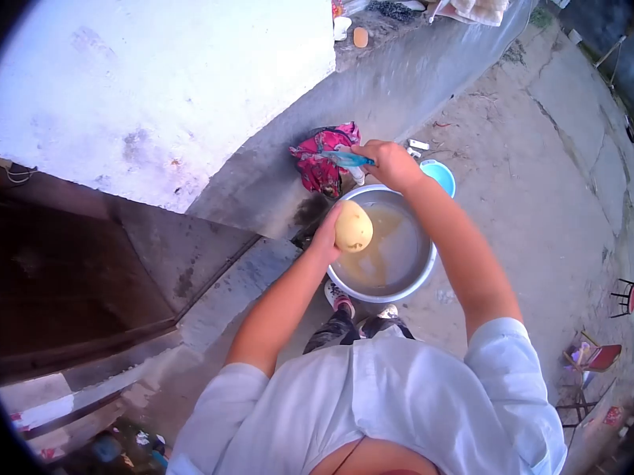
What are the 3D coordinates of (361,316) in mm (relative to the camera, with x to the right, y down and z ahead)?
(247, 451, 1307)

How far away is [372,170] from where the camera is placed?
1.266 ft

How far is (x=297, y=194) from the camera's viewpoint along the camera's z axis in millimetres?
803

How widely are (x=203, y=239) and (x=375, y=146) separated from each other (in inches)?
52.23

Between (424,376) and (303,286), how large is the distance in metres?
0.26

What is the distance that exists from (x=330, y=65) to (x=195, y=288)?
57.20 inches

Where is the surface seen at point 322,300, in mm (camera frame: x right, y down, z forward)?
(26, 350, 1319)

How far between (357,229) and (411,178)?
16.8 cm

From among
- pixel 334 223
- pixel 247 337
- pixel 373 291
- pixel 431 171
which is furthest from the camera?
pixel 431 171

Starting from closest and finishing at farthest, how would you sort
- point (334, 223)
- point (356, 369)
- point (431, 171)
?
point (356, 369)
point (334, 223)
point (431, 171)

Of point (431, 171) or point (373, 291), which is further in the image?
point (431, 171)

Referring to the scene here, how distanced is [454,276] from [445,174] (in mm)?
1118

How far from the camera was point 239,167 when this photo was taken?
442 mm

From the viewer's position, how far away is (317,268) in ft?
1.47

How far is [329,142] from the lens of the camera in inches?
16.85

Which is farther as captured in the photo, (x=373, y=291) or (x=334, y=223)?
(x=373, y=291)

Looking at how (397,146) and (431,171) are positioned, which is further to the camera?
(431,171)

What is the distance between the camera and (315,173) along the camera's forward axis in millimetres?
525

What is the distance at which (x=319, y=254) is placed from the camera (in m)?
0.46

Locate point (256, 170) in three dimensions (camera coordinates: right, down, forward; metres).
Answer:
(-0.133, -0.144, 0.501)

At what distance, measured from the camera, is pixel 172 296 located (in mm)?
1394

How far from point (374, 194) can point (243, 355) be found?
2.268 feet

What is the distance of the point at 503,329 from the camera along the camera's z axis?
197mm
